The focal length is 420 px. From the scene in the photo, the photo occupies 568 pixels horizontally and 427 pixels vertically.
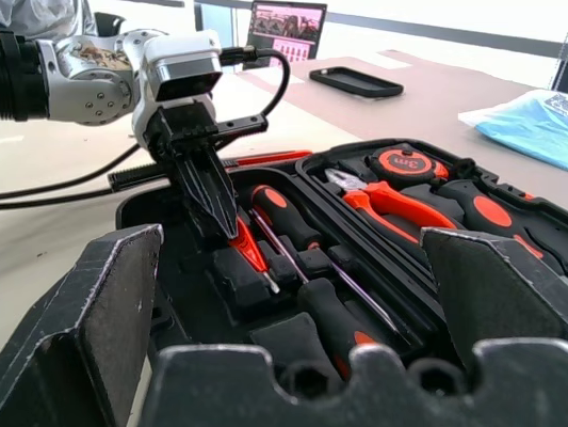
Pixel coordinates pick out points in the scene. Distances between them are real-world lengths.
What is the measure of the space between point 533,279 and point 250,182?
0.293 metres

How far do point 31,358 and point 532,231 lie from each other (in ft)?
1.004

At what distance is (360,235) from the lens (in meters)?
0.273

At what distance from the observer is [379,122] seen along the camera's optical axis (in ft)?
1.793

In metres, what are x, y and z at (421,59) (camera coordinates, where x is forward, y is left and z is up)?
(0.848, -0.271, 0.304)

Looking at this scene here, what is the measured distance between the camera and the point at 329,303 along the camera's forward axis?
0.729ft

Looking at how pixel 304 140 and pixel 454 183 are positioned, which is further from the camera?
pixel 304 140

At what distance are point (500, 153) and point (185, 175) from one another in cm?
35.6

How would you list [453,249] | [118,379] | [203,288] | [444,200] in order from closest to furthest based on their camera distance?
[118,379]
[453,249]
[203,288]
[444,200]

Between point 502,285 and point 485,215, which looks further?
point 485,215

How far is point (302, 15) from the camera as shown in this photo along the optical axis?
3.435 feet

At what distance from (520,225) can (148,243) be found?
0.874ft

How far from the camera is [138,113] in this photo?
11.40 inches

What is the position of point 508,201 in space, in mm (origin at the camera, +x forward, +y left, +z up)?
(318, -166, 9)

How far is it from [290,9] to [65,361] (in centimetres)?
114.9

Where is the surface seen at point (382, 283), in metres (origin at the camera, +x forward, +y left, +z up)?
(0.239, -0.055, -0.039)

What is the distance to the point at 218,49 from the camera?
0.868ft

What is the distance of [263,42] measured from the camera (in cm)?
117.6

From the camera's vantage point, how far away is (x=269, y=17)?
1.142 metres

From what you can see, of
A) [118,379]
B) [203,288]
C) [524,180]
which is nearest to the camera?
[118,379]

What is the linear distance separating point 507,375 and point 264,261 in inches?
8.45

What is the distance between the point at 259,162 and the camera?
0.410 metres

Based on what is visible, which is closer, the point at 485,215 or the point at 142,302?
the point at 142,302
